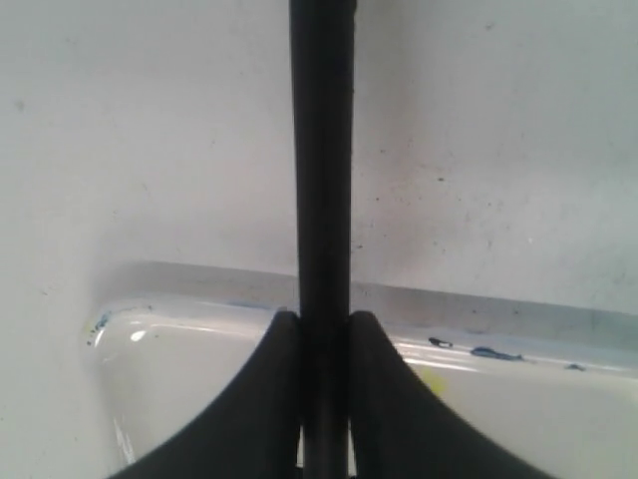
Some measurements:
Give me the depth of point (30, 197).
Answer: 163 millimeters.
From the camera, how far is the brush located at (322, 150)?
Answer: 97 millimeters.
Give me the depth of point (291, 424).
Answer: 92 millimeters.
